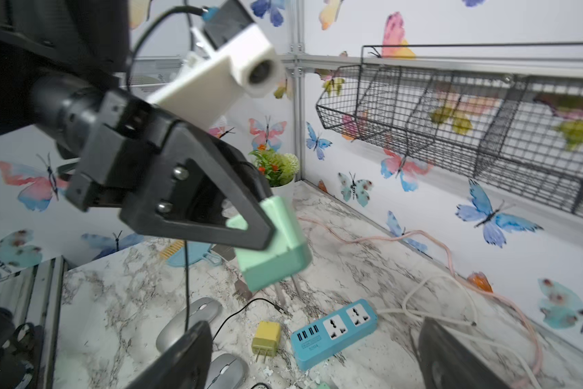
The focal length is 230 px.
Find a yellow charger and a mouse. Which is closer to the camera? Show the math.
Yellow charger: at (265, 344), depth ≈ 38.3 cm
Mouse: at (203, 308), depth ≈ 44.0 cm
Compare the depths: 38.3 < 44.0
Closer to the camera: yellow charger
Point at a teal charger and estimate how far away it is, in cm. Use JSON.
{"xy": [267, 266], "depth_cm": 12.9}
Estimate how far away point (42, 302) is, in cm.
46.7
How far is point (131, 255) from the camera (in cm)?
57.7
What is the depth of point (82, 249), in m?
0.596
